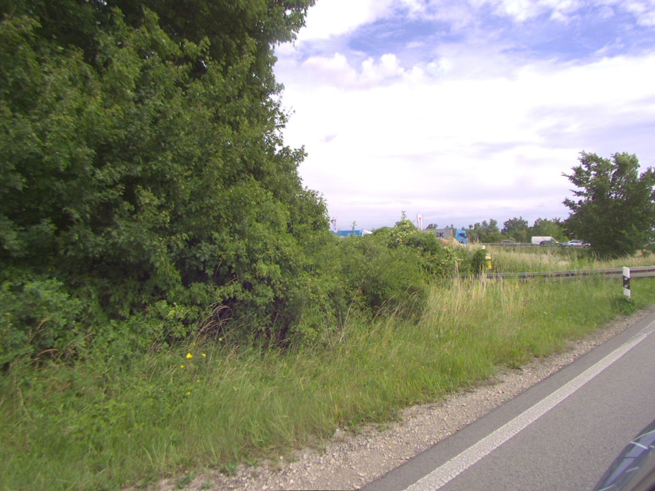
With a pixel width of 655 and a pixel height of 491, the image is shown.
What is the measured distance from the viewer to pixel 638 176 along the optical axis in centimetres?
2620

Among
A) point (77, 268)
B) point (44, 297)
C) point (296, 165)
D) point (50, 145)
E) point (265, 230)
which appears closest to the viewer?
point (44, 297)

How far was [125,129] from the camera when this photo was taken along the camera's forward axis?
4.37 metres

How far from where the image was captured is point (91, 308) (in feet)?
17.9

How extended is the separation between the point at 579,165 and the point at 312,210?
2783 cm

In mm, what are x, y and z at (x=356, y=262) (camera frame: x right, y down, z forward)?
(607, 358, 8641)

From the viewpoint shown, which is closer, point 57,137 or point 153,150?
point 57,137

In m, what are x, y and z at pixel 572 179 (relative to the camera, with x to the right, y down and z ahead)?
(16.98, -4.42, 28.59)

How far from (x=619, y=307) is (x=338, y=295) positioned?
6.31 meters

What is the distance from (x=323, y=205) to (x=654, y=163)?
26604 millimetres

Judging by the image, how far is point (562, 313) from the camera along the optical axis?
8.36m

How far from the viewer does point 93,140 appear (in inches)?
163

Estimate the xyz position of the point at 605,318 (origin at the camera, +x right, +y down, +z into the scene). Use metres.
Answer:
(5.18, 1.32, 7.75)

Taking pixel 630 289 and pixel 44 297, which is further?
pixel 630 289

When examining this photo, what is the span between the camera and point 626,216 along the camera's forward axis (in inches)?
1067

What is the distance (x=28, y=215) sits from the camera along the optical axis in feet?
15.3

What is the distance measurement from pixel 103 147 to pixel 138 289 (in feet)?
5.87

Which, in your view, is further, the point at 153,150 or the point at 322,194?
the point at 322,194

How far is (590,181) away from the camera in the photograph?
2981 cm

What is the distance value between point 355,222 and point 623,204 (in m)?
28.2

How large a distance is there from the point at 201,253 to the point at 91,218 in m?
1.43

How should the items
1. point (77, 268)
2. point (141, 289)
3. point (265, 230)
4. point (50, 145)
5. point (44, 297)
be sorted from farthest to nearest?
point (265, 230) > point (141, 289) > point (77, 268) > point (50, 145) > point (44, 297)

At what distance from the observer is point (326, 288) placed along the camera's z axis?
5780mm
